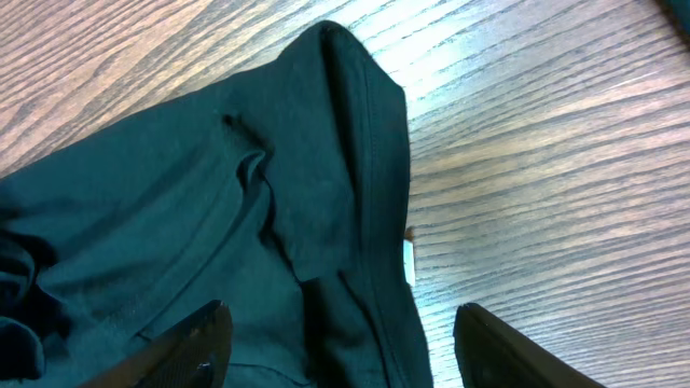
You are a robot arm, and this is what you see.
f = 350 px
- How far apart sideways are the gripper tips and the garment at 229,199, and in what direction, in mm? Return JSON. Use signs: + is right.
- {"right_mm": -62}
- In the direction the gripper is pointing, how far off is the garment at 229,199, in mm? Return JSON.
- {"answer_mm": 99}
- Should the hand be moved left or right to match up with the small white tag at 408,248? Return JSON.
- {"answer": "right"}
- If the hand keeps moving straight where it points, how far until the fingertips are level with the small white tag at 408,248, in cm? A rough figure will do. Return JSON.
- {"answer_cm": 9}
